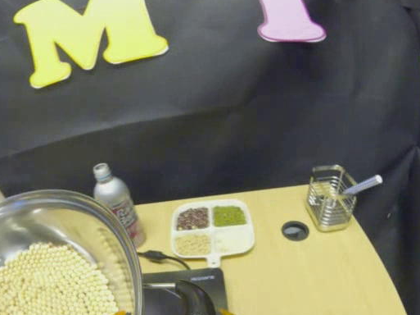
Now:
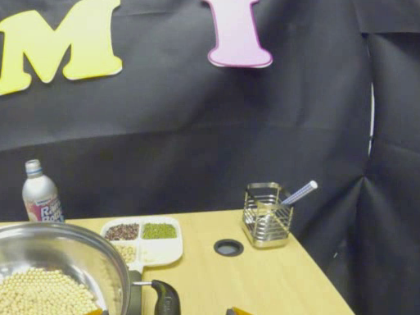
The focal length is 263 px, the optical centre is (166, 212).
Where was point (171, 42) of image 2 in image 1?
[215, 16]
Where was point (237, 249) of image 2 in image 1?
[302, 231]
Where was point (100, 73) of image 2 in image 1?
[145, 54]
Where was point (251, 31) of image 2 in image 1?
[299, 4]
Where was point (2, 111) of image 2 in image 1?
[46, 104]
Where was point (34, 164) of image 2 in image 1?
[103, 169]
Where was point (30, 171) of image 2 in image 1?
[100, 177]
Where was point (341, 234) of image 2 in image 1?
[393, 200]
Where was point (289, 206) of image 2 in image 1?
[354, 195]
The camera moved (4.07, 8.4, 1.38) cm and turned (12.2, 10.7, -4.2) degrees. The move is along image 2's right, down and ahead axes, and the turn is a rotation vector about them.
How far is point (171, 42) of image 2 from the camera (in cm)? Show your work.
Same point in image 1: (215, 16)
Lens distortion: too large to triangulate
Depth ≈ 51.7 cm
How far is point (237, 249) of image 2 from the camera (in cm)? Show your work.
Same point in image 1: (302, 231)
Lens distortion: too large to triangulate
Depth ≈ 45.4 cm
